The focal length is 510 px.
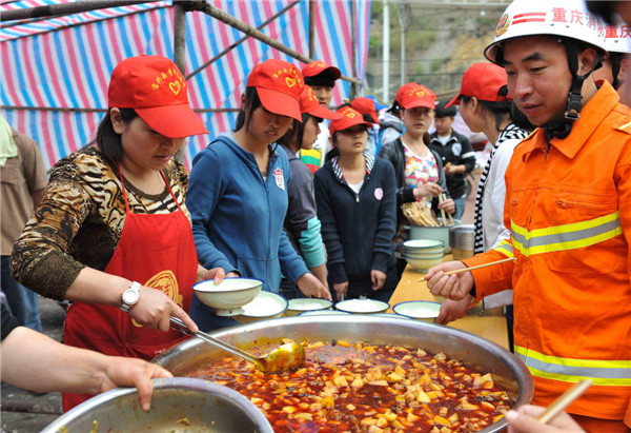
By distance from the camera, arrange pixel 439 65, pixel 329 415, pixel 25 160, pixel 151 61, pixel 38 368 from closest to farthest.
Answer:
pixel 38 368 < pixel 329 415 < pixel 151 61 < pixel 25 160 < pixel 439 65

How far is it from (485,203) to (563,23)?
139cm

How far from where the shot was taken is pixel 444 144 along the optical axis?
6.54 metres

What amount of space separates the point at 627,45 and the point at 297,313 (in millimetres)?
2092

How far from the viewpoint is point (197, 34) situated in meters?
7.65

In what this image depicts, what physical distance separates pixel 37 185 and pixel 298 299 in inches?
132

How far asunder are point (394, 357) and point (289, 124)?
4.50 feet

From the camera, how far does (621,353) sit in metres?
1.53

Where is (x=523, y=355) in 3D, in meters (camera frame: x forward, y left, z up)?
(1.75, -0.71, -0.47)

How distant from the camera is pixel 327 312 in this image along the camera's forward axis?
229 centimetres

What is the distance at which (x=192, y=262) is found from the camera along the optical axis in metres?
2.20

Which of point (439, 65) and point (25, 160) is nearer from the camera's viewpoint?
point (25, 160)

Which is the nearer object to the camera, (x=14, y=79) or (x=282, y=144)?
(x=282, y=144)

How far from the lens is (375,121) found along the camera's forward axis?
5453 mm

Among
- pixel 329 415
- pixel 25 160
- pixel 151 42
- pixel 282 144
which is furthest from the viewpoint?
pixel 151 42

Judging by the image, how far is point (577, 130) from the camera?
5.23ft

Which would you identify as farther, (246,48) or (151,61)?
(246,48)

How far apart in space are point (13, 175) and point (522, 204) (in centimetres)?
450

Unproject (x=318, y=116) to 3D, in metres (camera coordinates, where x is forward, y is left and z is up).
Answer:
(3.65, -0.02, 0.71)

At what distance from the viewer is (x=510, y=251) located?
2033 mm

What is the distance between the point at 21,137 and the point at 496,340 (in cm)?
434

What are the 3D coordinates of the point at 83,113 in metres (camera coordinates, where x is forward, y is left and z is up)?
(7.81, 3.54, 1.57)

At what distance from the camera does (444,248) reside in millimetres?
3939
